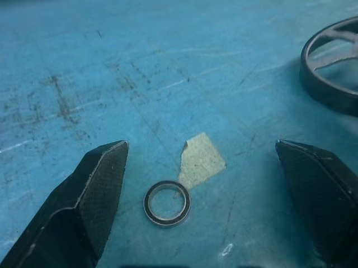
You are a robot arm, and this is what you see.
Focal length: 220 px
estimated width of the tiny loose washer at column 166, row 202	20 mm
